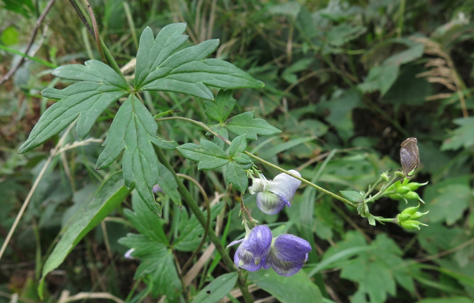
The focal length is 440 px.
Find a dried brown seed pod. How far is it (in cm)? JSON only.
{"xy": [409, 155], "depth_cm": 18.8}
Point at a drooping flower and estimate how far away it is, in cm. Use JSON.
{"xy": [275, 192], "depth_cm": 21.0}
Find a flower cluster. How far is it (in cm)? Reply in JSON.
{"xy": [271, 252], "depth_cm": 20.9}
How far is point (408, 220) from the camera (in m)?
0.196
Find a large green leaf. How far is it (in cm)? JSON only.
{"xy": [184, 66], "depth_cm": 21.0}
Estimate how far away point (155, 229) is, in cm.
28.8
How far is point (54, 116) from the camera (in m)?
0.198
